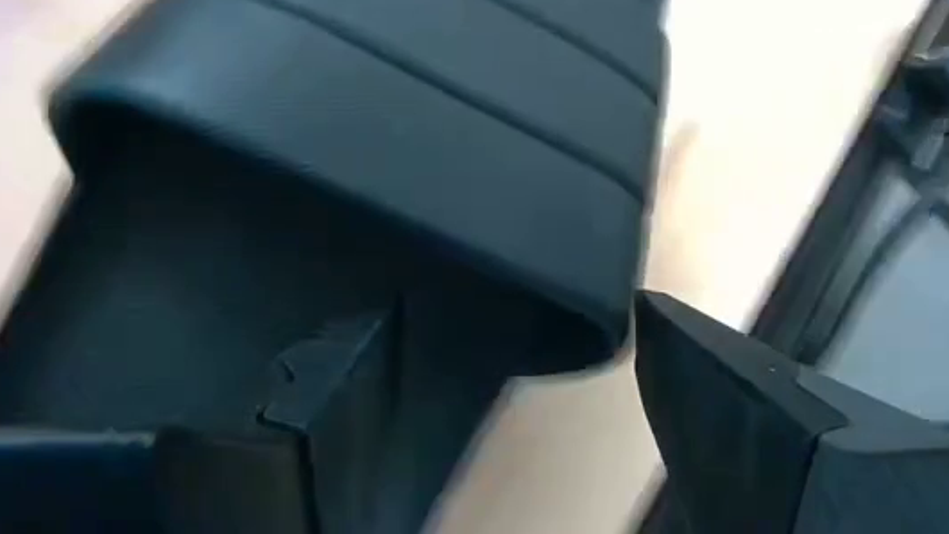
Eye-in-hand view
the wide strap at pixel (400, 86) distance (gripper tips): 0.048 m.
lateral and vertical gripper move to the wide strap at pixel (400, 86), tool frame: 0.023 m to the left, then 0.042 m up.
